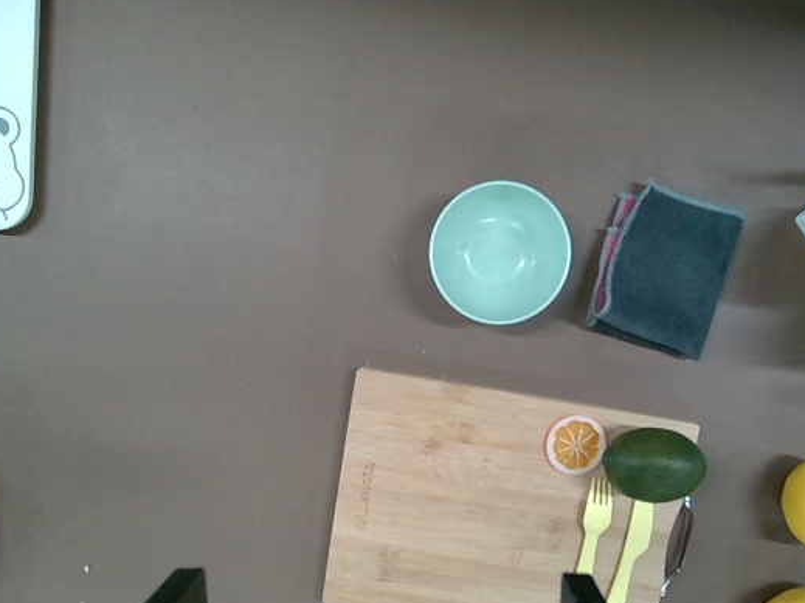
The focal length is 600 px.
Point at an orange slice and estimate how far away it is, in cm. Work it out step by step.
Pixel: (574, 439)
Endpoints: (575, 416), (575, 475)
Apparent size = 475 - 416 = 59 px
Real size: about 5.6 cm
Depth = focal length * real size / apparent size = 600 * 5.6 / 59 = 56.9 cm
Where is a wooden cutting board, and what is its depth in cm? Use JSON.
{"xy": [458, 529], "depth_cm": 58.0}
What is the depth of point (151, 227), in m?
0.560
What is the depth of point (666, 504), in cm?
57.6
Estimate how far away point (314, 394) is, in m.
0.578
